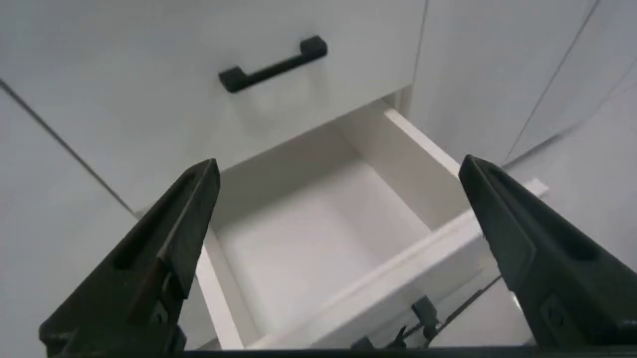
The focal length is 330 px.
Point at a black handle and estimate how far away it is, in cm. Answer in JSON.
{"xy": [235, 80], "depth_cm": 24.3}
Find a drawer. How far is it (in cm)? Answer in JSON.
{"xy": [113, 64], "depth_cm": 20.3}
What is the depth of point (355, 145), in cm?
58.5
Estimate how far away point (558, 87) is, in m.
0.609
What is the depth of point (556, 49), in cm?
50.1
